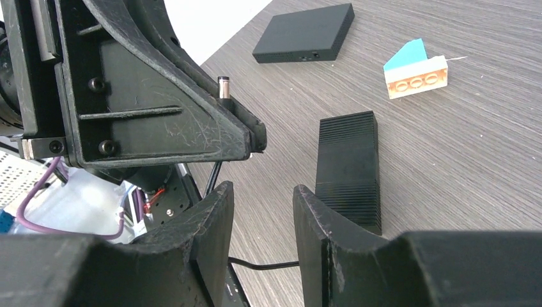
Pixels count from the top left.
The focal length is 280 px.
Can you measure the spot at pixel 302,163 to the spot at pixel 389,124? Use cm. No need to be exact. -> ~12 centimeters
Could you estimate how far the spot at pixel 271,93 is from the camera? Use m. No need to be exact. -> ~0.46 meters
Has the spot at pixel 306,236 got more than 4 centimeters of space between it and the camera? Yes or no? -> Yes
